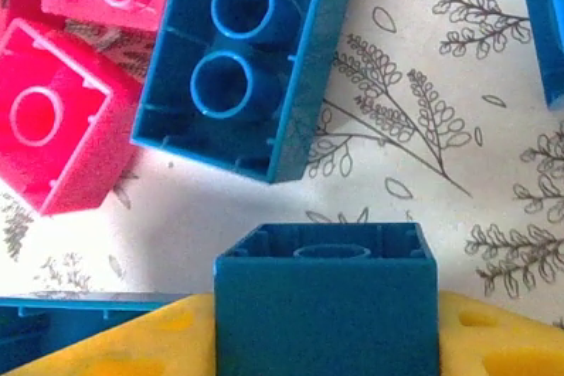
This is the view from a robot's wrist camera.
Q: Quick one: tapping the blue brick @ 325,310 to move it farther from the pink brick @ 48,115. right or left side, as seen in the image?
[A] right [B] left
A: [B]
Q: If the camera rolled a full turn around its lens axis, which side of the image would the pink brick @ 48,115 be on, right or left?
[A] left [B] right
A: [A]
